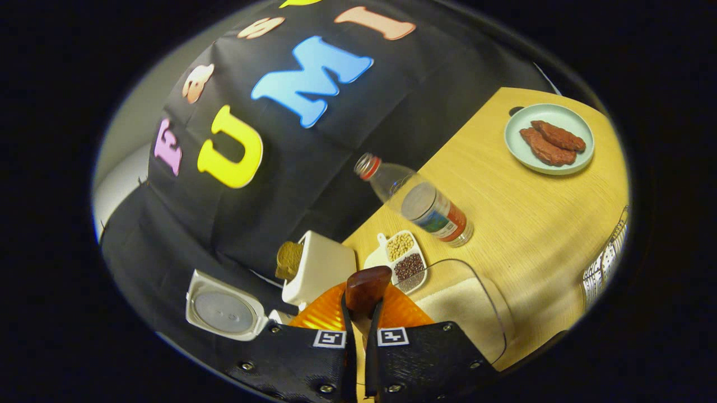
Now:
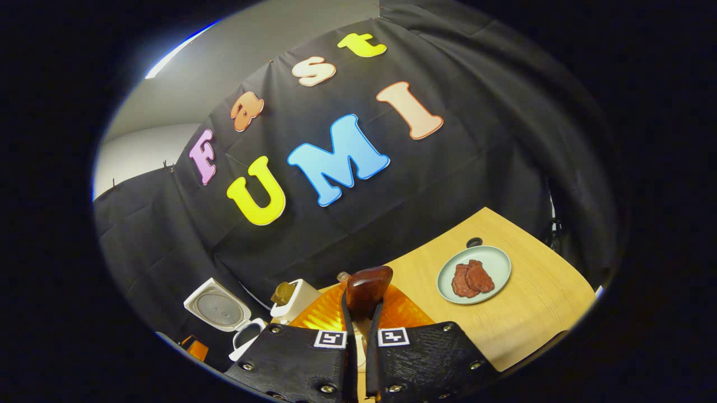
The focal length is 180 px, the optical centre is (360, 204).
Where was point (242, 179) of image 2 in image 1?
[208, 142]
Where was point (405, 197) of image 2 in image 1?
[408, 91]
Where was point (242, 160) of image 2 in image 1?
[203, 125]
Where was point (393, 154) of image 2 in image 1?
[374, 55]
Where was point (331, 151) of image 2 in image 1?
[300, 69]
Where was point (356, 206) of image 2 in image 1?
[350, 114]
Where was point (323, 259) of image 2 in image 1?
[333, 200]
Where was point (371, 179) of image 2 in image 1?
[358, 82]
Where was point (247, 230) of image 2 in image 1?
[233, 200]
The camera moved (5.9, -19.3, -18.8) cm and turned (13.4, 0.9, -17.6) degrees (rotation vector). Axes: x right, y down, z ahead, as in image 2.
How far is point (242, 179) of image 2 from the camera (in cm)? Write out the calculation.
Same point in image 1: (208, 142)
Lens distortion: too large to triangulate
Depth ≈ 74.7 cm
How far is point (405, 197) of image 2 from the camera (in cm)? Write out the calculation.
Same point in image 1: (408, 91)
Lens distortion: too large to triangulate
Depth ≈ 70.9 cm
